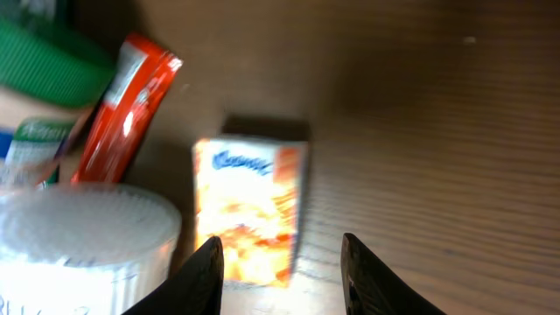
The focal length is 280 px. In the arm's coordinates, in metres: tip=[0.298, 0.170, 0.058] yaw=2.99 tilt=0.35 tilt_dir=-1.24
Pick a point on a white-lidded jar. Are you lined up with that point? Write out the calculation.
White-lidded jar: pixel (90, 233)
Going straight down, the gripper lands at: (291, 220)
Offset right in the image ≈ -0.089 m
Offset up in the image ≈ -0.003 m
Image right, in the arm's axes = (cos(yaw), sin(yaw)) = (cos(2.99), sin(2.99)) = (-0.989, 0.151)
Image up, in the arm's axes = (-sin(yaw), cos(yaw)) = (-0.151, -0.989)
Move = offset right × image right + offset up × image up = -0.089 × (-0.989, 0.151) + (-0.003) × (-0.151, -0.989) = (0.088, -0.010) m
New position = tip + move = (0.298, 0.170) + (0.088, -0.010) = (0.386, 0.160) m
Distance to move = √(0.088² + (-0.010)²) = 0.089 m
Lined up (within 0.02 m)? 0.089 ≥ 0.02, so no
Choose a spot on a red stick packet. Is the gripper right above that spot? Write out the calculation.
Red stick packet: pixel (149, 66)
Going straight down, the gripper lands at: (291, 220)
Offset right in the image ≈ -0.085 m
Offset up in the image ≈ 0.077 m
Image right, in the arm's axes = (cos(yaw), sin(yaw)) = (cos(2.99), sin(2.99)) = (-0.989, 0.151)
Image up, in the arm's axes = (-sin(yaw), cos(yaw)) = (-0.151, -0.989)
Move = offset right × image right + offset up × image up = -0.085 × (-0.989, 0.151) + 0.077 × (-0.151, -0.989) = (0.072, -0.089) m
New position = tip + move = (0.298, 0.170) + (0.072, -0.089) = (0.370, 0.081) m
Distance to move = √(0.072² + (-0.089)²) = 0.114 m
Lined up (within 0.02 m)? 0.114 ≥ 0.02, so no
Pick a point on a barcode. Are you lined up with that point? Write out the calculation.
Barcode: pixel (133, 56)
Going straight down, the gripper lands at: (291, 220)
Offset right in the image ≈ -0.092 m
Offset up in the image ≈ 0.082 m
Image right, in the arm's axes = (cos(yaw), sin(yaw)) = (cos(2.99), sin(2.99)) = (-0.989, 0.151)
Image up, in the arm's axes = (-sin(yaw), cos(yaw)) = (-0.151, -0.989)
Move = offset right × image right + offset up × image up = -0.092 × (-0.989, 0.151) + 0.082 × (-0.151, -0.989) = (0.079, -0.095) m
New position = tip + move = (0.298, 0.170) + (0.079, -0.095) = (0.377, 0.075) m
Distance to move = √(0.079² + (-0.095)²) = 0.124 m
Lined up (within 0.02 m)? 0.124 ≥ 0.02, so no
